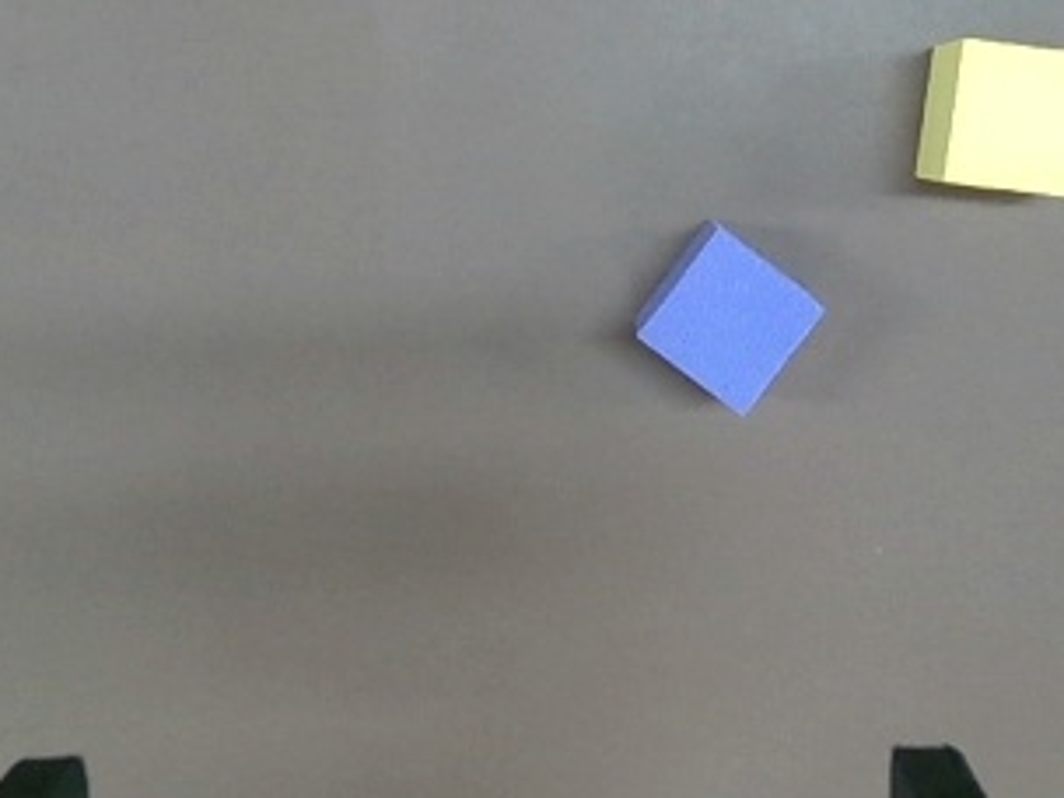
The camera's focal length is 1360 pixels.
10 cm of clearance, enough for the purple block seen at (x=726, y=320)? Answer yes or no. Yes.
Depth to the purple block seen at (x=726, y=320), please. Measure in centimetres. 59.2 cm.
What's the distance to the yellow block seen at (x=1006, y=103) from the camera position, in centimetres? 57.6 cm.
